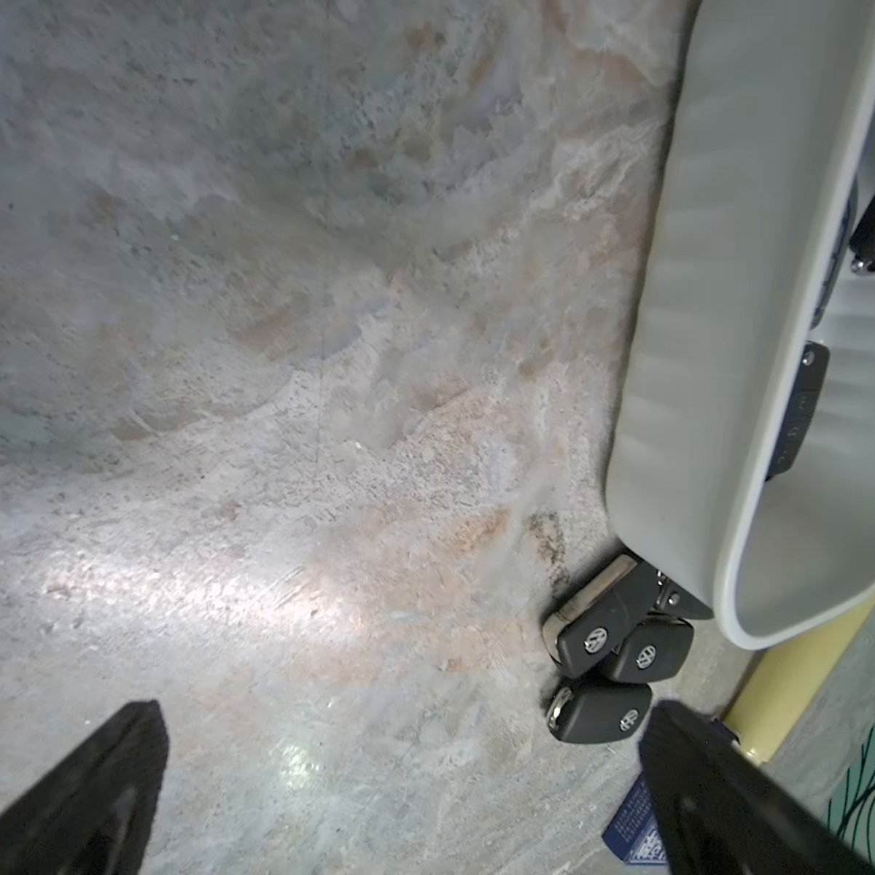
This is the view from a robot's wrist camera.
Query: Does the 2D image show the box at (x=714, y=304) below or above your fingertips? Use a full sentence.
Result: In the 2D image, the box at (x=714, y=304) is above the fingertips.
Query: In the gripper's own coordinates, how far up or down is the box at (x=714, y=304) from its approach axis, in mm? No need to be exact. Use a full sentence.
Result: In the wrist view, the vertical jog that puts the tool tip in line with the box at (x=714, y=304) is 54 mm up.
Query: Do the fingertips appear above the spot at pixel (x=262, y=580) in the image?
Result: No.
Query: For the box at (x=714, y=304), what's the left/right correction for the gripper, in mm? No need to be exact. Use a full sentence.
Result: Centering the tool tip on the box at (x=714, y=304) calls for a sideways translation of 103 mm to the right.
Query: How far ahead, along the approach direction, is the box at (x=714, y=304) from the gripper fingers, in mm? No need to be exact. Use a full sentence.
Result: The forward offset of the box at (x=714, y=304) from the gripper's fingertips along the approach axis is 100 mm.
